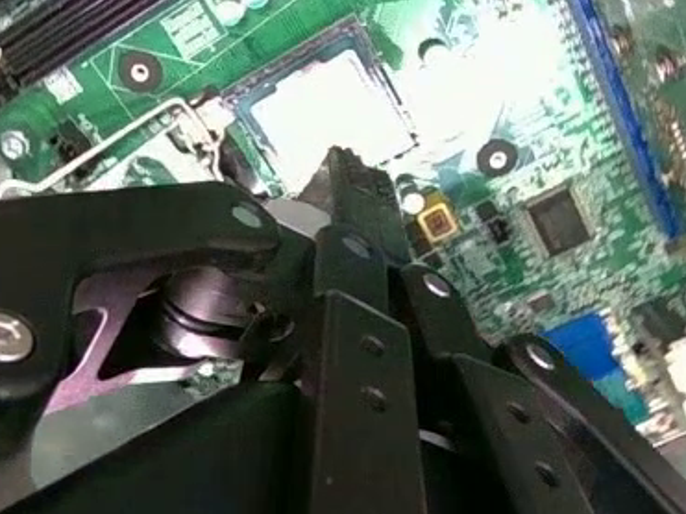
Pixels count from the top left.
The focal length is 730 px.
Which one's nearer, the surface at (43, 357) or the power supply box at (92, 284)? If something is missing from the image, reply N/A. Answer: N/A
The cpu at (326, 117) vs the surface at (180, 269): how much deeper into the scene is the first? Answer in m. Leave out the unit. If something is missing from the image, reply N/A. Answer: 0.103
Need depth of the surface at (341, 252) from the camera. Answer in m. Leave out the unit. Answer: 0.119
